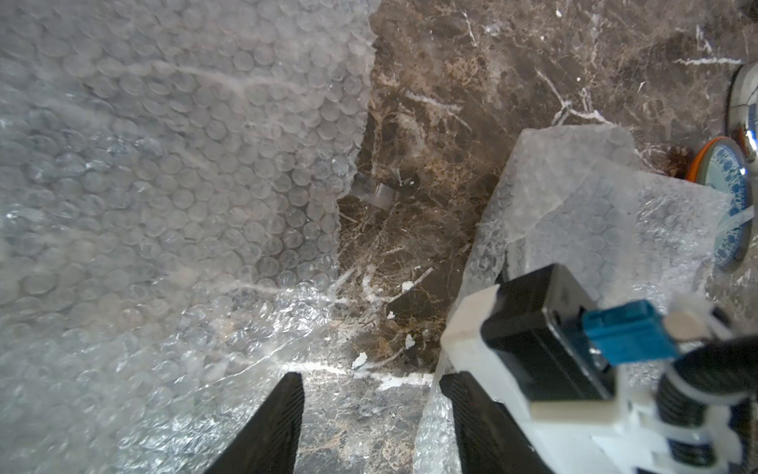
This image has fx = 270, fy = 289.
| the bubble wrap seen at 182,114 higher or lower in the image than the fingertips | Higher. |
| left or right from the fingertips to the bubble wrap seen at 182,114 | Left. |
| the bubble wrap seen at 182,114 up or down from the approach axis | Up. |
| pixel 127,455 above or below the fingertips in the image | Below. |
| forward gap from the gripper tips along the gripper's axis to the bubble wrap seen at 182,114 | 3 in. |
